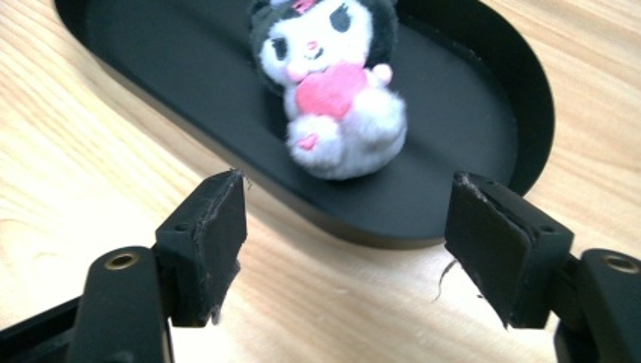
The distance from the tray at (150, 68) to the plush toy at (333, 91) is 13.1 centimetres.
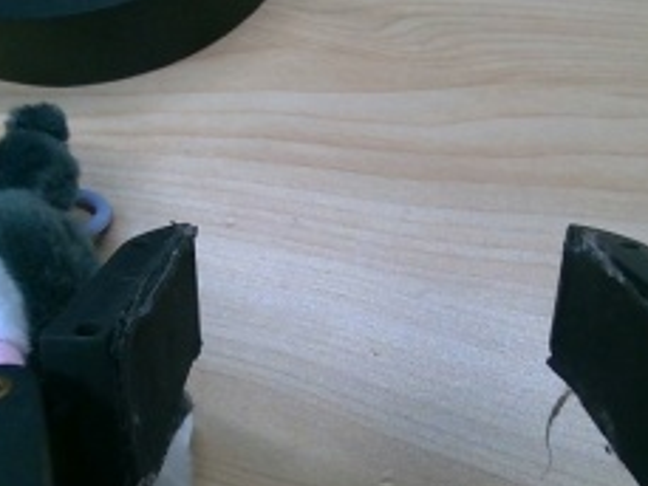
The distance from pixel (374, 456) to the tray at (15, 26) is 17.5 centimetres.
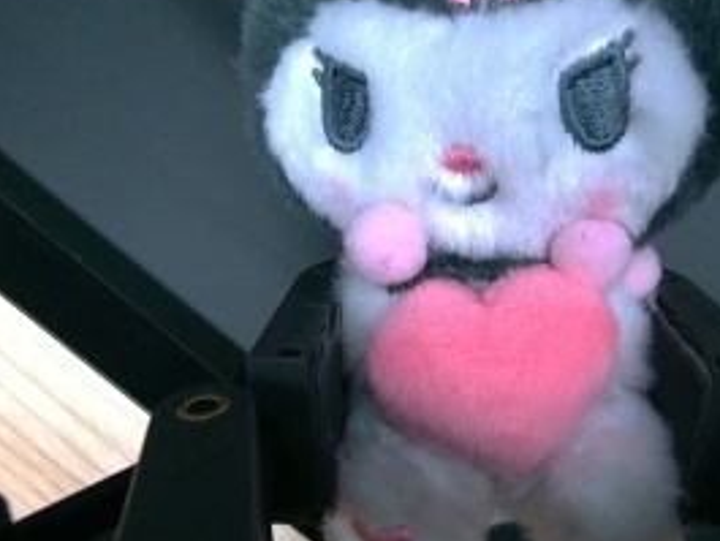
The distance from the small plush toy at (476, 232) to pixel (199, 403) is 3.9 centimetres.
